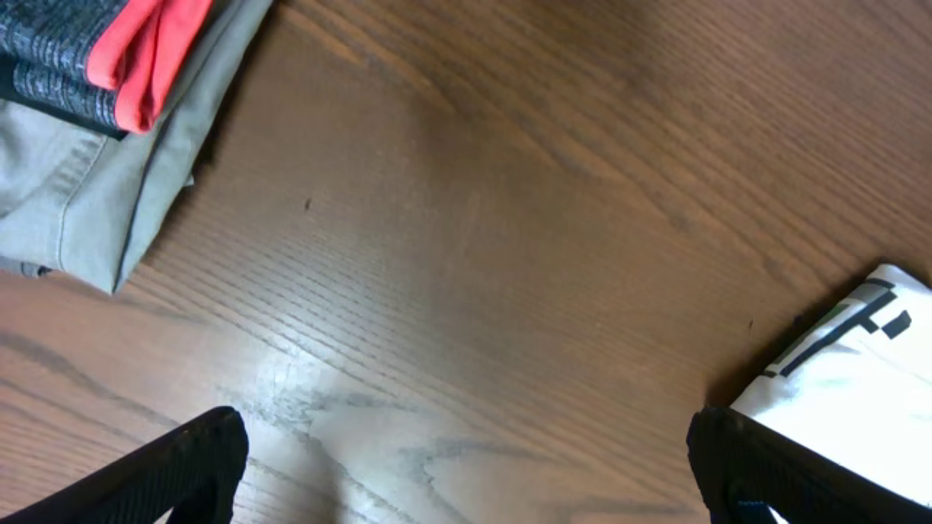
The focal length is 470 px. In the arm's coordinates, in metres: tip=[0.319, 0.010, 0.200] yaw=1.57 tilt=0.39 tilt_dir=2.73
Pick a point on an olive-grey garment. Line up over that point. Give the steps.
Olive-grey garment: pixel (101, 189)
Where the gripper would land: (413, 282)
Error right in the image: about -0.155 m
Error up in the image: about 0.055 m
Image right, in the arm's axes = (cos(yaw), sin(yaw)) = (cos(1.57), sin(1.57)) = (0.001, 1.000)
Image up, in the arm's axes = (-sin(yaw), cos(yaw)) = (-1.000, 0.001)
Move = error right * image right + error up * image up = -0.155 * (0.001, 1.000) + 0.055 * (-1.000, 0.001) = (-0.055, -0.155) m
New position = tip + move = (0.319, 0.010) + (-0.055, -0.155) = (0.264, -0.145) m
Distance to move = sqrt((-0.055)^2 + (-0.155)^2) = 0.164 m
Already lined up (within 0.02 m)? 0.164 >= 0.02, so no
